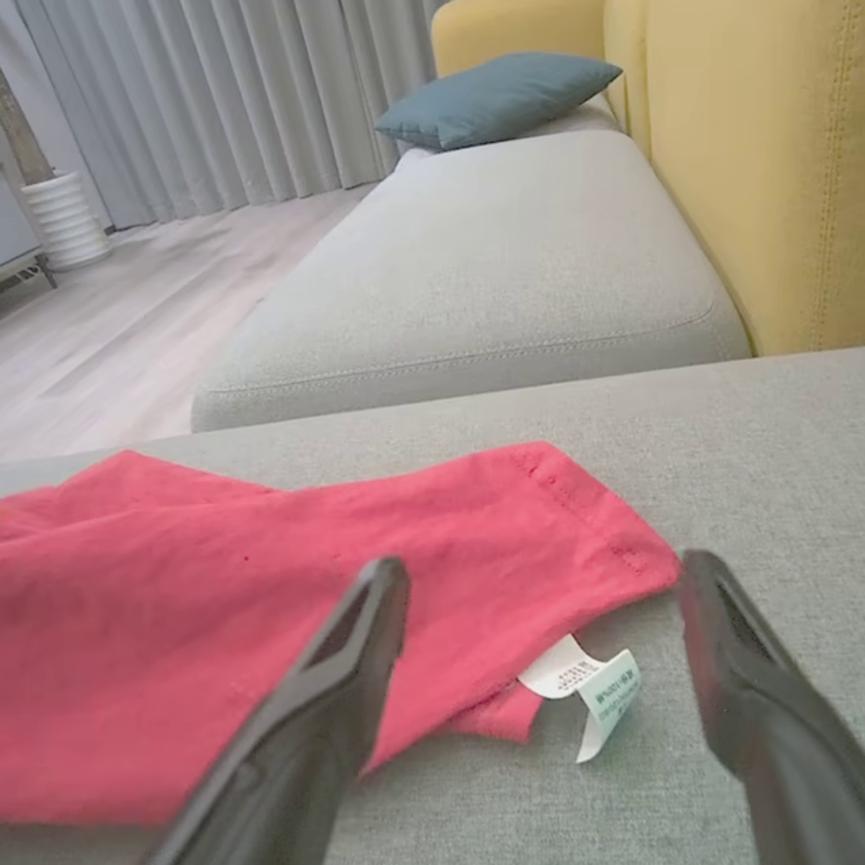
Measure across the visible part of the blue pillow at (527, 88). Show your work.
Physical size ≈ 53.7 cm
Opposite edges: (393, 138), (601, 61)
Size in pixels = √((601 - 393)² + (138 - 61)²) = 222 px
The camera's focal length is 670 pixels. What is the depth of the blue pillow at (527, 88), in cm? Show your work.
Distance from the camera = focal length · physical size / size in pixels = 670 · 53.7 / 222 = 162.1 cm
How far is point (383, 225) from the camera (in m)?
0.95
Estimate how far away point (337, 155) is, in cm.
345.0
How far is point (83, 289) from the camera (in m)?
2.63
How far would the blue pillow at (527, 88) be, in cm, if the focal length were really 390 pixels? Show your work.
Distance from the camera = focal length · physical size / size in pixels = 390 · 53.7 / 222 = 94.3 cm
